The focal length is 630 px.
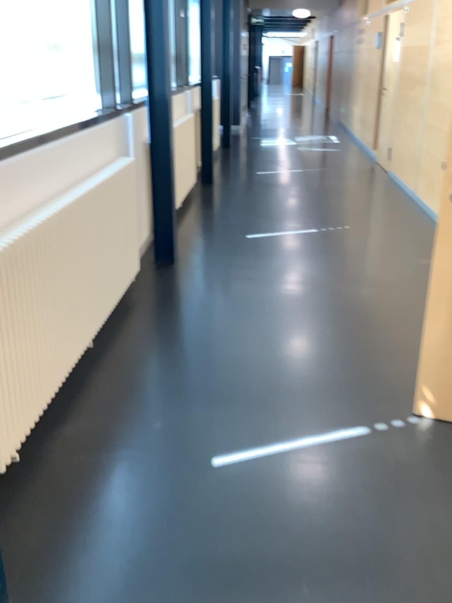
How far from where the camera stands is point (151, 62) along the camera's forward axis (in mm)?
4149

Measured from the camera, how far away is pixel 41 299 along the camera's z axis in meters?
2.46

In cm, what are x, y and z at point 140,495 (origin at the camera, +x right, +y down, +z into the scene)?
(-30, 68, 220)

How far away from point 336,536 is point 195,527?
454 millimetres

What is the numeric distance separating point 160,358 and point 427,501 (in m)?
1.52

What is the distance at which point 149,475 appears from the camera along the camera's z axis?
91.1 inches

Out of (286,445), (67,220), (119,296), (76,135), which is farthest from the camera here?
(119,296)

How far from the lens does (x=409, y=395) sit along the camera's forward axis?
2.87 m

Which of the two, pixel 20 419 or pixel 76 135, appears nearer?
pixel 20 419

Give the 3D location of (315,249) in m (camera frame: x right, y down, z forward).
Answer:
(0.71, -0.41, 4.92)

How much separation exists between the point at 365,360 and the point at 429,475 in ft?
3.07

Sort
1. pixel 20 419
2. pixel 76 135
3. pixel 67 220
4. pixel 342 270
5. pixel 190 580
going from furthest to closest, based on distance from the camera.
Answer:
pixel 342 270 > pixel 76 135 > pixel 67 220 > pixel 20 419 > pixel 190 580

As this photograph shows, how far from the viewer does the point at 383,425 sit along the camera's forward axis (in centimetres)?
264

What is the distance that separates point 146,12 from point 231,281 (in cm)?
184

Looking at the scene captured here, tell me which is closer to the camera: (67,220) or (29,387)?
(29,387)

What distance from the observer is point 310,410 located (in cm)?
275

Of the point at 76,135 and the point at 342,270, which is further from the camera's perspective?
the point at 342,270

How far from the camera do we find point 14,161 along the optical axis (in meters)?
2.46

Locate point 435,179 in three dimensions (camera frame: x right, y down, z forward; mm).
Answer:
(807, -469, 2396)

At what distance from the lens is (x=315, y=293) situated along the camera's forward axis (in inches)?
160

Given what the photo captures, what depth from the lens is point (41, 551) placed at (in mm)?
1958

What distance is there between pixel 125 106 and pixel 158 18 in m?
0.61

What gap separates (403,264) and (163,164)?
1.85 meters
